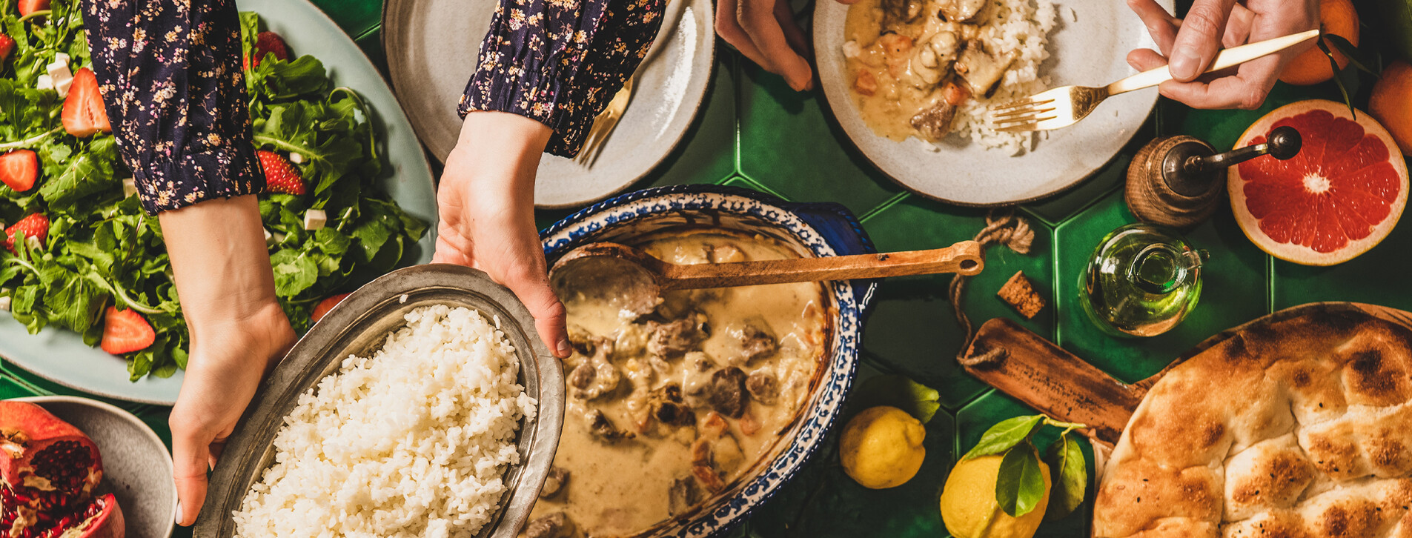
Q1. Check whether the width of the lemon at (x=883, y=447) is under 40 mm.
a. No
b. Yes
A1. a.

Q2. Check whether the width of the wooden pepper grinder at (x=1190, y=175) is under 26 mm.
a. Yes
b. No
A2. b.

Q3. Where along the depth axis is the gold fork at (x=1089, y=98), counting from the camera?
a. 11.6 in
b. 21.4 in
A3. b.

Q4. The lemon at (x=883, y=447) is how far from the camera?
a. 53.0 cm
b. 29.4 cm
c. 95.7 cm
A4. a.

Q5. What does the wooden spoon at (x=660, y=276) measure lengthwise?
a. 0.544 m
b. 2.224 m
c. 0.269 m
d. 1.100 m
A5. c.

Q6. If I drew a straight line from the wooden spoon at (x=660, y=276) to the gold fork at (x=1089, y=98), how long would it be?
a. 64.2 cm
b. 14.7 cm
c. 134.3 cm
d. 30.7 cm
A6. d.

